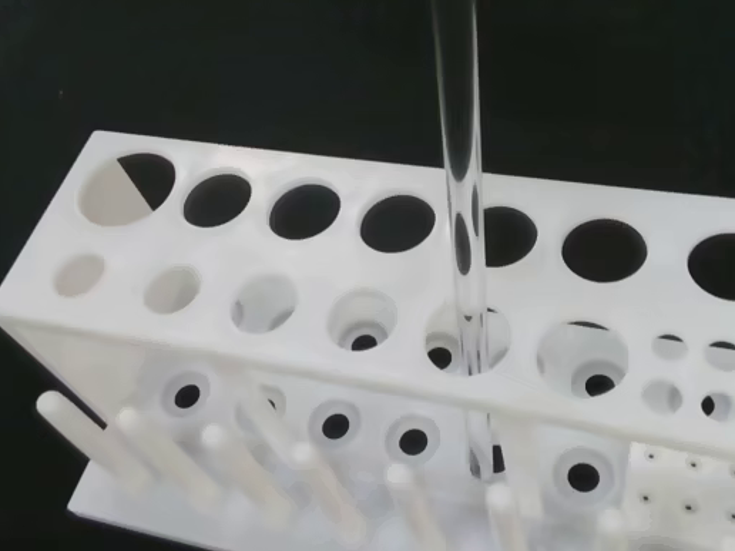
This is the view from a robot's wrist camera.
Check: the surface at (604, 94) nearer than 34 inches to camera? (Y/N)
Y
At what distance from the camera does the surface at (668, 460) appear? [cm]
The surface at (668, 460) is at a depth of 26.0 centimeters.
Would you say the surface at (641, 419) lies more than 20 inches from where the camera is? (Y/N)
N
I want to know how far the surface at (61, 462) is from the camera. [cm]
The z-distance from the camera to the surface at (61, 462) is 32.6 centimeters.
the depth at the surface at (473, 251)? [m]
Seen from the camera, the surface at (473, 251) lies at a depth of 0.209 meters.
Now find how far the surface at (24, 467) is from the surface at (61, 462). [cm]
The distance from the surface at (61, 462) to the surface at (24, 467) is 1.4 centimeters.
